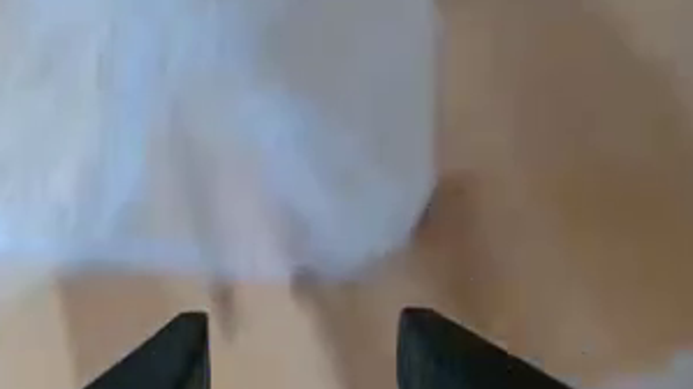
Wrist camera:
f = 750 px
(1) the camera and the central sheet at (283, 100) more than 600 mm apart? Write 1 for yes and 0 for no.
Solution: 0
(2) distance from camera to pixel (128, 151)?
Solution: approximately 29.2 cm
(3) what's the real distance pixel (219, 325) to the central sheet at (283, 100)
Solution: approximately 8.9 cm
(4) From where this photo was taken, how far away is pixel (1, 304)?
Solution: approximately 27.5 cm
